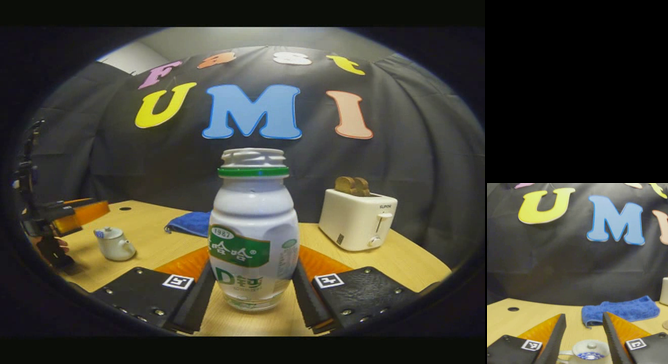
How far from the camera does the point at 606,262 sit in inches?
24.50

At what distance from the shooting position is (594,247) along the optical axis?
1.992 ft

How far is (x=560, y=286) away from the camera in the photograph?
2.083 ft

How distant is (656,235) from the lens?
60.2 cm

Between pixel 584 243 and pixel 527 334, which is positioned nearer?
pixel 527 334

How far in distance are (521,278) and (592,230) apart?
1.736 ft

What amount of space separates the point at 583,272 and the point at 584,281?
0.206 feet

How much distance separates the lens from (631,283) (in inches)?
25.16

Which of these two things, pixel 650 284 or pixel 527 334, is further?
pixel 650 284

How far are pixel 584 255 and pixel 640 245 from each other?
0.382m

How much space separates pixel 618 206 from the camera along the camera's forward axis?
1.886 feet

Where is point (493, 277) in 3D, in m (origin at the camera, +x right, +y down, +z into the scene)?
(-0.569, 0.042, 0.593)

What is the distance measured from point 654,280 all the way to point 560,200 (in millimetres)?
873

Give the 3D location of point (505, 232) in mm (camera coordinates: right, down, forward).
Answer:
(-459, -280, 553)

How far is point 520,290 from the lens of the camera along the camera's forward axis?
2.052 feet

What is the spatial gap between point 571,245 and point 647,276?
21.01 inches

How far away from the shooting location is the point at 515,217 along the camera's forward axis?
0.542m

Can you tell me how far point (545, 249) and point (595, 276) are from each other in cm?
33.6

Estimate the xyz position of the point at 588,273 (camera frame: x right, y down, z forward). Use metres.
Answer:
(0.063, 0.003, 0.627)

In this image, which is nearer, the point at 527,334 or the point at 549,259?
the point at 527,334

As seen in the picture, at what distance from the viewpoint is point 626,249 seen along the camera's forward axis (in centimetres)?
61.6
